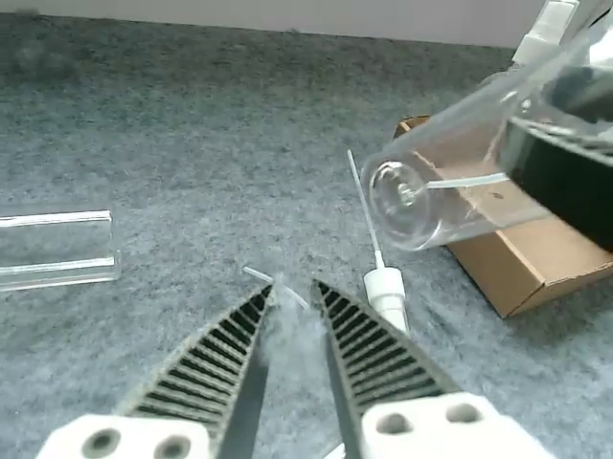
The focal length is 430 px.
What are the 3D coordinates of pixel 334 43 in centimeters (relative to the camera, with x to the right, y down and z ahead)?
(3.1, -20.2, 47.0)

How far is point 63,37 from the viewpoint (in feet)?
1.198

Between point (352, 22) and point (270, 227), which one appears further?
point (352, 22)

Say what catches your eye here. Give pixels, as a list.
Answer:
- clear bottle (431, 196)

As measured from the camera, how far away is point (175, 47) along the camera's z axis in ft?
1.293

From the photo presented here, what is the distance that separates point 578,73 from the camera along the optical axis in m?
0.091

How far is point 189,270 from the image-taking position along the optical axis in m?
0.249

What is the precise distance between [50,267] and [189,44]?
259 millimetres

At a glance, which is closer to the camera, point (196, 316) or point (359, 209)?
point (196, 316)

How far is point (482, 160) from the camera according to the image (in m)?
0.104

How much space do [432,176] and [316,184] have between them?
0.690ft

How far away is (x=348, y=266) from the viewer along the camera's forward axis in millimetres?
278

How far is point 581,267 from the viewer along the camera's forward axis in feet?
1.073

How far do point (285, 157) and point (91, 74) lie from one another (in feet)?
0.551

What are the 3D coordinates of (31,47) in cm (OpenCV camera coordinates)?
(-22.1, -14.7, 34.7)

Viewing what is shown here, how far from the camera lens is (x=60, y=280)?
228mm

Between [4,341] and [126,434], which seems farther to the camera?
[4,341]

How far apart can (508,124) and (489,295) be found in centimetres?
20.8
